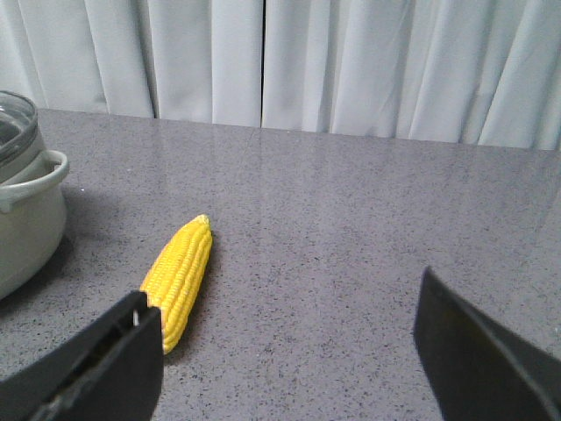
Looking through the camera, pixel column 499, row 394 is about 75 millimetres away.
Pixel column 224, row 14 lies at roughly 692 millimetres from the camera.
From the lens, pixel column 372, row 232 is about 529 millimetres away.
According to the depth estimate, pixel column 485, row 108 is 742 millimetres from the camera.
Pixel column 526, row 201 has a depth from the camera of 614 millimetres.
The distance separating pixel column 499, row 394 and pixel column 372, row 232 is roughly 461 millimetres.
